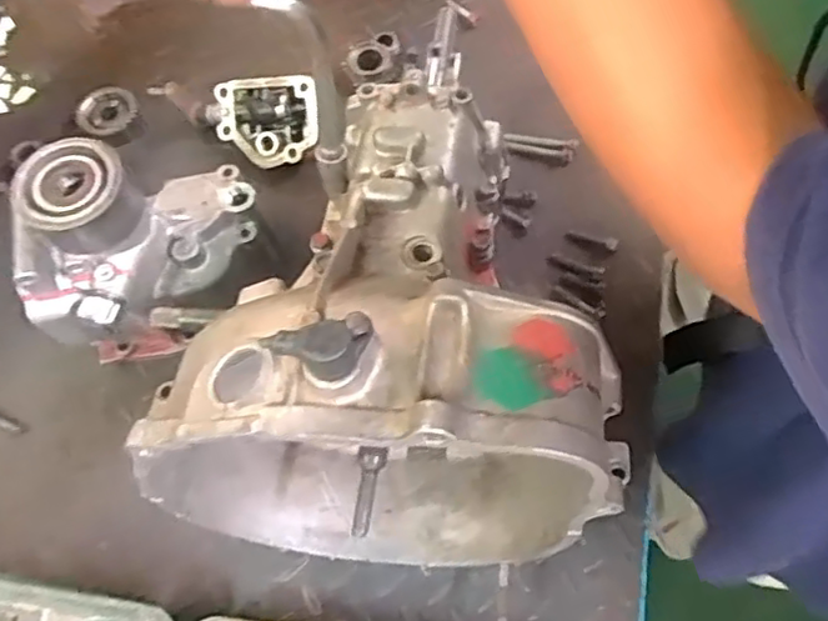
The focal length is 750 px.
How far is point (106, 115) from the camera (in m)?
0.741
